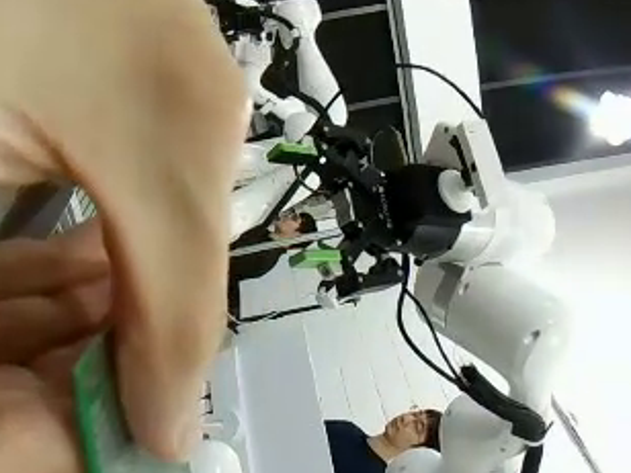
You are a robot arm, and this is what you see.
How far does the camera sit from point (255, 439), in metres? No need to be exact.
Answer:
2.19
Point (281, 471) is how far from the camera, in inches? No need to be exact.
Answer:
82
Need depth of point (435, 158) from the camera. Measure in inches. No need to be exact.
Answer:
26
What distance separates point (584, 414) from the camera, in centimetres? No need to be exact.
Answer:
378
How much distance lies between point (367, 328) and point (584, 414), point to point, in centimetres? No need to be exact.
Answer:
148
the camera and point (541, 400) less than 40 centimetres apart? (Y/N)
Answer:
N
